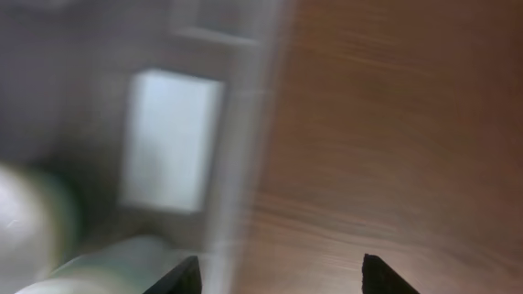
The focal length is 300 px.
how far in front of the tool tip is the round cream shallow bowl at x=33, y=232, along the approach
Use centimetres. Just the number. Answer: 14.1
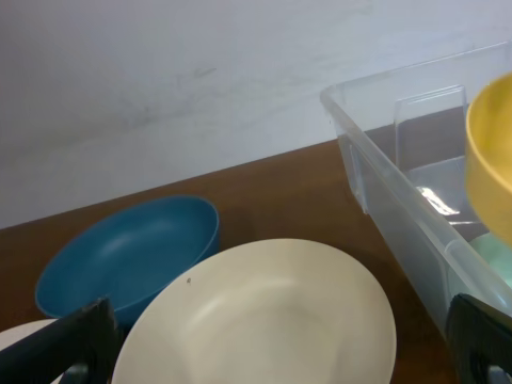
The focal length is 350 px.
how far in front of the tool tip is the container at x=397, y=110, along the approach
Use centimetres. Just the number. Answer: 36.8
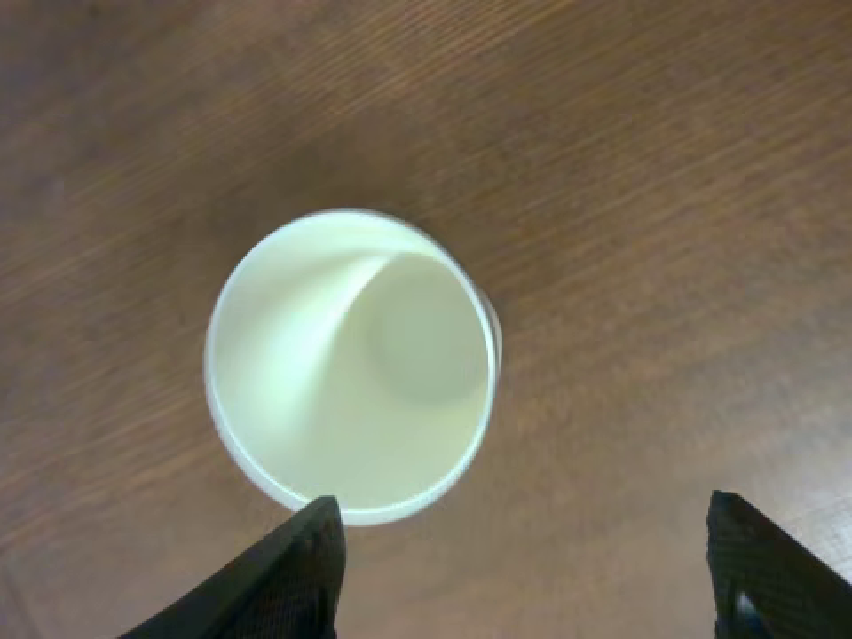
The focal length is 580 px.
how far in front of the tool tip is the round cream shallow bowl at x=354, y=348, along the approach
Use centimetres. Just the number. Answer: 12.4
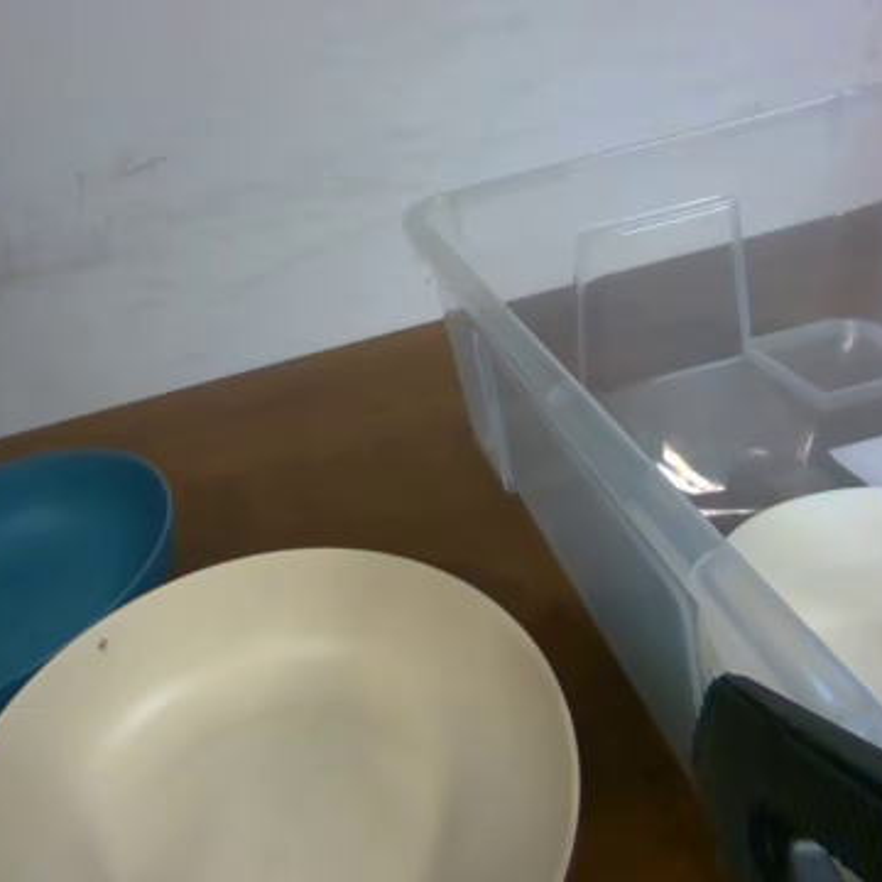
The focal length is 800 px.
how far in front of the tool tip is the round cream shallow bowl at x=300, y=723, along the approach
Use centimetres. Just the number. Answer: 16.1
